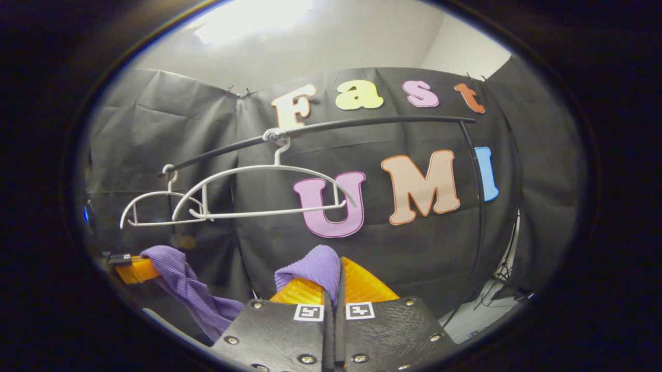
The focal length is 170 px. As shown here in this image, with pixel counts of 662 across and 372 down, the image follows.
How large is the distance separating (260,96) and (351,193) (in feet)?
2.88

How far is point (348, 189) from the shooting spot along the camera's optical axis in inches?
25.95

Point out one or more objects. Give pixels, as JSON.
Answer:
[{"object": "cloth", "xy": [186, 284]}]

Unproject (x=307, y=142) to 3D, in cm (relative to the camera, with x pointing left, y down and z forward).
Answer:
(10.9, -24.4, 71.8)

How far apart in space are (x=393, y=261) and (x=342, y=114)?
2.591 ft

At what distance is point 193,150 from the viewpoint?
552 mm

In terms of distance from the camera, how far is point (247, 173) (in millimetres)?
734

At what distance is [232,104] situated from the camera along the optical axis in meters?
0.74

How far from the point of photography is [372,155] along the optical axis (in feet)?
2.15

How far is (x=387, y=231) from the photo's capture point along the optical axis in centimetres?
63.4

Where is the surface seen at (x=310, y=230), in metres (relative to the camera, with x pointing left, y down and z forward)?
(0.094, 0.198, 0.684)

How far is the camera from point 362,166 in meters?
0.66

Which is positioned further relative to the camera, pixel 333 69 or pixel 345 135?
pixel 333 69

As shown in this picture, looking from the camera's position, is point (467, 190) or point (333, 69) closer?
point (467, 190)

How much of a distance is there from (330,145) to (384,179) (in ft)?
0.93

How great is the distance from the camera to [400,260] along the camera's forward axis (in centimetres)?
61.5

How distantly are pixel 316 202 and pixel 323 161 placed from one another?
199 millimetres
